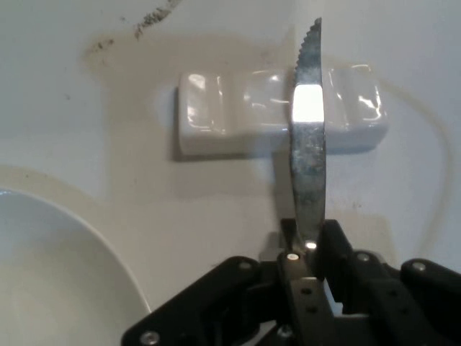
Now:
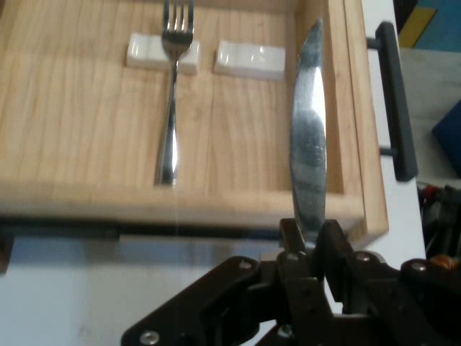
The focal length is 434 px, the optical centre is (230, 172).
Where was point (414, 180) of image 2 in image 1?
out of view
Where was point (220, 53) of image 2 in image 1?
out of view
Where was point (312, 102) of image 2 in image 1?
moved
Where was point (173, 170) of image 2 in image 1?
out of view
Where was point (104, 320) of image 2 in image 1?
out of view
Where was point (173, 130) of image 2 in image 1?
out of view
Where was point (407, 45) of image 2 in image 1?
out of view
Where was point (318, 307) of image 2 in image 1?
on the gripper
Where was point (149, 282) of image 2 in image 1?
out of view
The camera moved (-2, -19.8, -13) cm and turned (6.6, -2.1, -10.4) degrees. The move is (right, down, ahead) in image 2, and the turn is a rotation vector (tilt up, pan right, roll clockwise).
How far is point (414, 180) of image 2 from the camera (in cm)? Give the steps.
Same point in image 1: out of view, so can't triangulate
Estimated depth ≈ 47.3 cm
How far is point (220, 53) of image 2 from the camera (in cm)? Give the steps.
Same point in image 1: out of view, so can't triangulate
Estimated depth ≈ 46.4 cm
